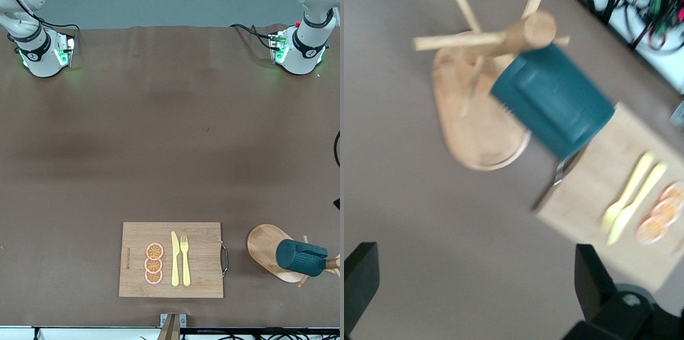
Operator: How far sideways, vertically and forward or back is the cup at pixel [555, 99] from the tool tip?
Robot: Right by 59 millimeters, then up by 83 millimeters, then forward by 129 millimeters.
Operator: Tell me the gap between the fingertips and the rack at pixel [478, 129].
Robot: 371 millimeters.
